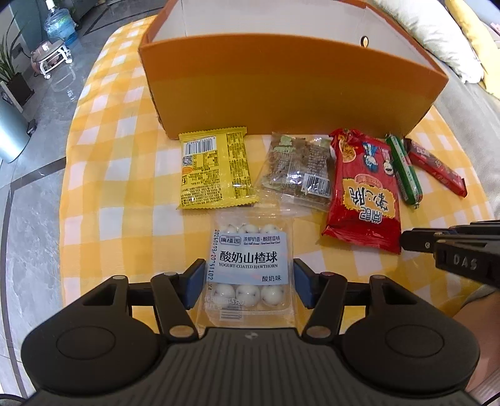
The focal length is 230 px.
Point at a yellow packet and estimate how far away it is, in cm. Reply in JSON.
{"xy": [216, 172], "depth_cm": 20.0}
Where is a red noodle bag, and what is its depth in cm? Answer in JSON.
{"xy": [366, 194], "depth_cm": 18.2}
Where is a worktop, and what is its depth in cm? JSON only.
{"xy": [103, 194], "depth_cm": 19.8}
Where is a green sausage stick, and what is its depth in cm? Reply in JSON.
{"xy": [403, 170], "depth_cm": 21.0}
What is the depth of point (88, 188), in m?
0.199
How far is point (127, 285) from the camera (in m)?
0.083
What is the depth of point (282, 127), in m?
0.229
